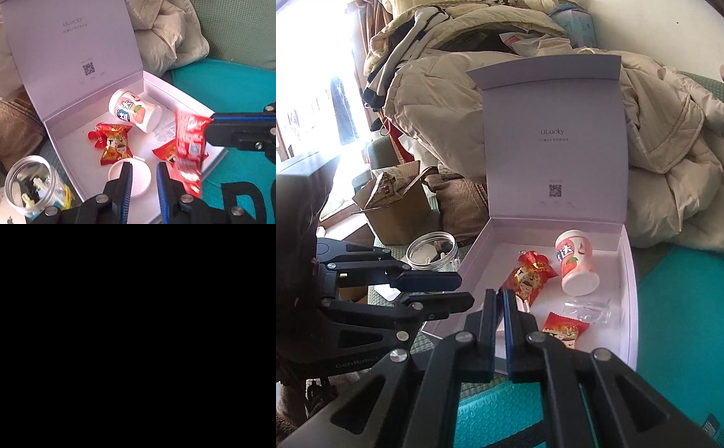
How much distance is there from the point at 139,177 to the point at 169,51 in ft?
0.956

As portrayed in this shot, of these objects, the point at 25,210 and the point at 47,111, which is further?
the point at 47,111

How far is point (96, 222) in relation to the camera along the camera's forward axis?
5.9 cm

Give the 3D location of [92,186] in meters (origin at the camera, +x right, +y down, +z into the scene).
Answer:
(-0.068, 0.109, 0.222)

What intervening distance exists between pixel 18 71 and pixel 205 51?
1.523 ft

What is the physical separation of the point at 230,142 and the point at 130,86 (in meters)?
0.265

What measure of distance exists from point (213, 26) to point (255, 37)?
0.169 meters

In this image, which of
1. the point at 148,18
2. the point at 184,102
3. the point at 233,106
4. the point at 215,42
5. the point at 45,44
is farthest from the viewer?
the point at 215,42

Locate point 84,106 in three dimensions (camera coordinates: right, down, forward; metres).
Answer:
(-0.095, -0.011, 0.288)

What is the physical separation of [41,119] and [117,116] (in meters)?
0.133

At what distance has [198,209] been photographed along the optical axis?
6.4 centimetres

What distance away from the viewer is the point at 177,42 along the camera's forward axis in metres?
0.368

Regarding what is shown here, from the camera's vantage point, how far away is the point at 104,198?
2.93 inches

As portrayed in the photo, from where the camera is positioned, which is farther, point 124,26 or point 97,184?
point 124,26

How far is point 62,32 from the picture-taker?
0.230 metres

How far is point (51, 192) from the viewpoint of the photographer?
0.150 metres

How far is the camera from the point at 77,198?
209 millimetres

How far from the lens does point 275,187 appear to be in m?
0.191

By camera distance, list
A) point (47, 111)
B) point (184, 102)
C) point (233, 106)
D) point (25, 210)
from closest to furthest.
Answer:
point (25, 210) → point (47, 111) → point (184, 102) → point (233, 106)

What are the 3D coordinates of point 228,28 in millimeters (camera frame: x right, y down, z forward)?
(303, -290, 457)

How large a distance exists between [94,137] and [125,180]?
0.198 m

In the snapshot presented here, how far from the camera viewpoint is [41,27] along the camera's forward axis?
0.208 m

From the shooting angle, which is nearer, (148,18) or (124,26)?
(124,26)
